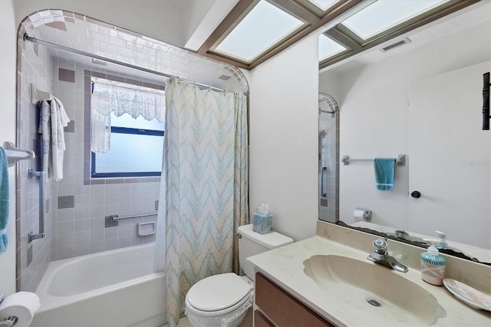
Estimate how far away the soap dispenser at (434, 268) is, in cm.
82.6
